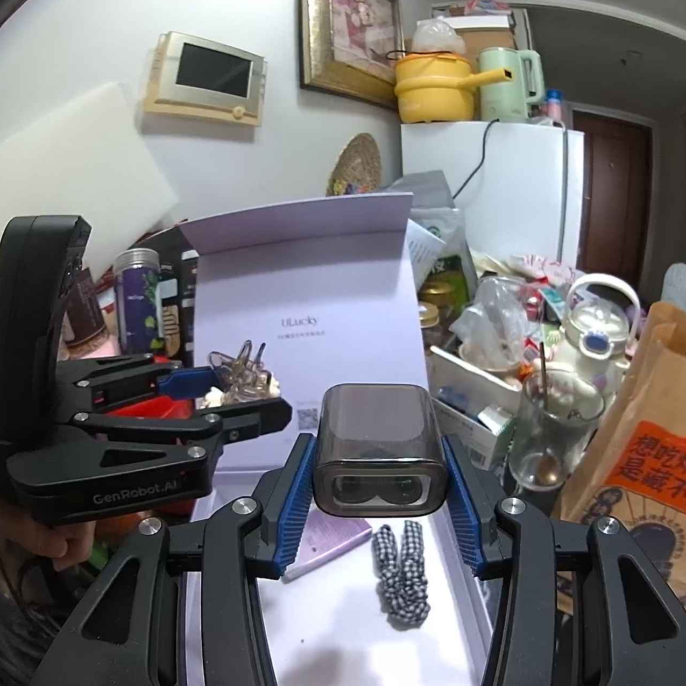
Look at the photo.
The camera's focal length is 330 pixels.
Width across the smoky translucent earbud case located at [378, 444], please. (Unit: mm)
I'd put it at 41 mm.
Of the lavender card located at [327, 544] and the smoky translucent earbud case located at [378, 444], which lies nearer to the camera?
The smoky translucent earbud case is nearer the lens.
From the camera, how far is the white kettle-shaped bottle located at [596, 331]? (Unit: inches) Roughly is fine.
About 12 in.
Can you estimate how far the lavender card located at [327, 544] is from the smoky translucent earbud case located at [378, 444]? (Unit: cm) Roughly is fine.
Somewhere around 21 cm.
